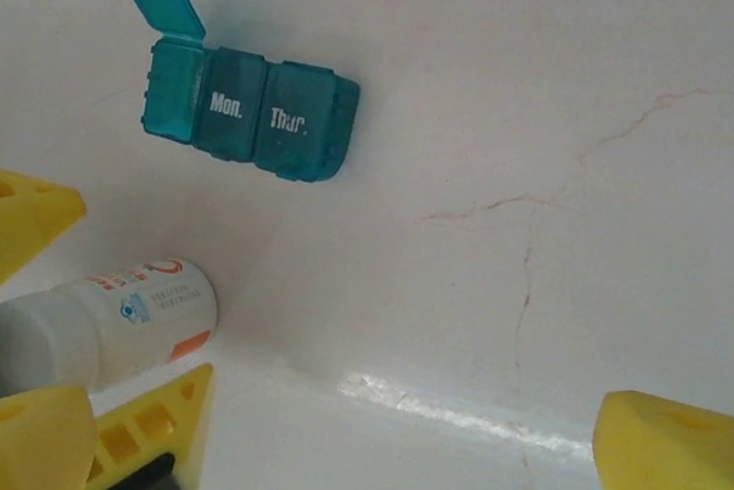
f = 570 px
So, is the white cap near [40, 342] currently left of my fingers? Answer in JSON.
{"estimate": true}

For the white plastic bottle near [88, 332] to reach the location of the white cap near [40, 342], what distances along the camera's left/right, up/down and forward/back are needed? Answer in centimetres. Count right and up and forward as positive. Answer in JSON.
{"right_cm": -1.1, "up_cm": -0.1, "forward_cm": -1.1}

